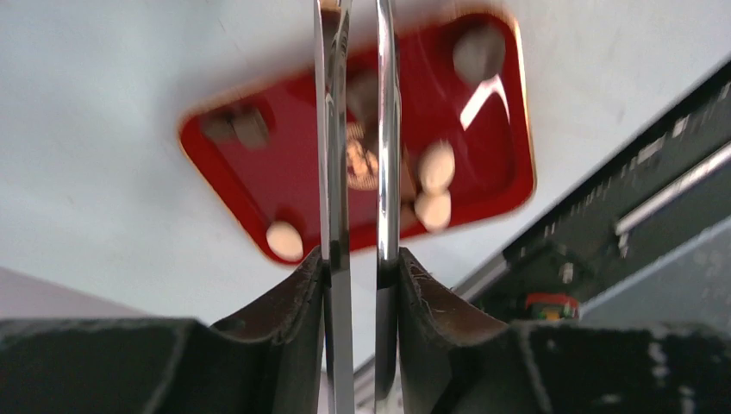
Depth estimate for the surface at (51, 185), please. ~31.9 centimeters.
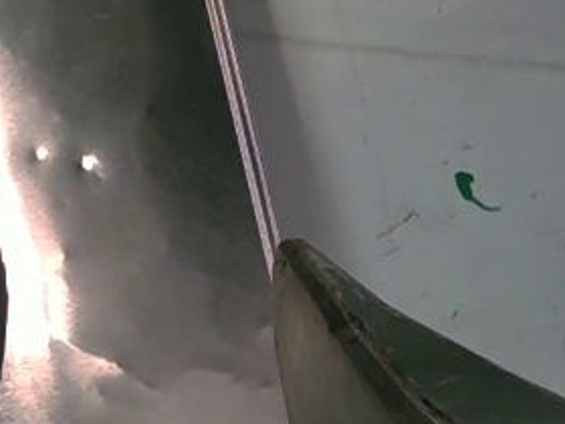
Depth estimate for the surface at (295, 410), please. ~13.0 centimeters.
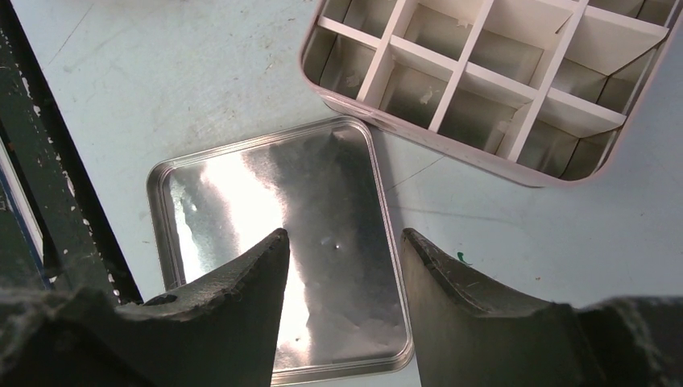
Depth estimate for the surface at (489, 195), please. ~24.2 centimeters.
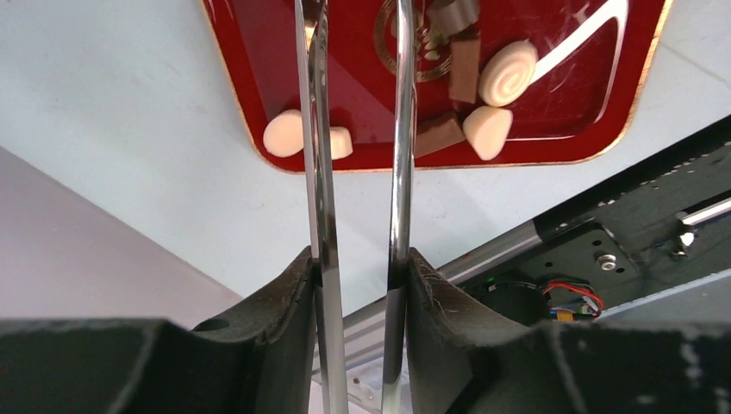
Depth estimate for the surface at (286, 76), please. ~24.7 centimeters.
